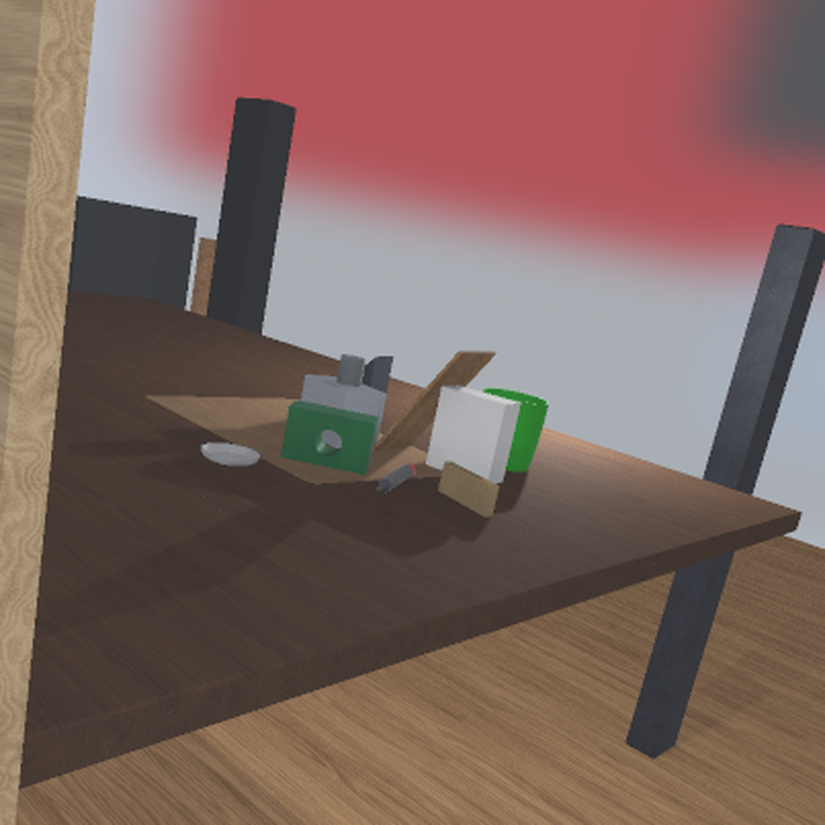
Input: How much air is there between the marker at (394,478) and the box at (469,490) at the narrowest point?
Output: Around 3.6 centimeters.
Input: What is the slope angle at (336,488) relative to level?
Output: Around 0°.
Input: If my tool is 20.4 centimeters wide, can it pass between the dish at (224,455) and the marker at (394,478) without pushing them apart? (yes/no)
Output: No.
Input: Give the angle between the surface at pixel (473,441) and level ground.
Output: Around 90°.
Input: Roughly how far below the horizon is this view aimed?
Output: Around 10°.
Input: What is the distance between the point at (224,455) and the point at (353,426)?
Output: Around 14.4 centimeters.
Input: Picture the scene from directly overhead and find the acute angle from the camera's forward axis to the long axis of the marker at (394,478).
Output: Around 15°.
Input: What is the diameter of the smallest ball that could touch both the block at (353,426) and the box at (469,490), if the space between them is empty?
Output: Around 8.3 centimeters.
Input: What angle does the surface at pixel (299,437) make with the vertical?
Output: Around 0°.
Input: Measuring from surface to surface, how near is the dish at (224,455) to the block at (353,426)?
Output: Around 3.8 centimeters.
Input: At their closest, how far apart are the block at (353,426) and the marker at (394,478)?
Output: Around 3.0 centimeters.
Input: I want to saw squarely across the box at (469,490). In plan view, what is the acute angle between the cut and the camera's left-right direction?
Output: Around 36°.
